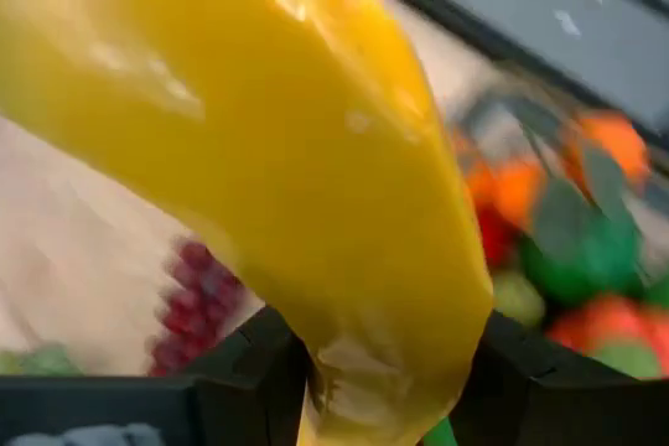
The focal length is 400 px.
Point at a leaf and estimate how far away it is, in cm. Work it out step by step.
Pixel: (565, 212)
Endpoints: (545, 252), (577, 188)
Size in pixels = sqrt((577 - 545)^2 + (252 - 188)^2) = 72 px
Actual size ≈ 3.9 cm
Distance = focal length * actual size / size in pixels = 400 * 3.9 / 72 = 21.7 cm
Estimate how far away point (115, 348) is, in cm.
35.6
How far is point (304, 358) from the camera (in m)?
0.09
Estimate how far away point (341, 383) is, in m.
0.08
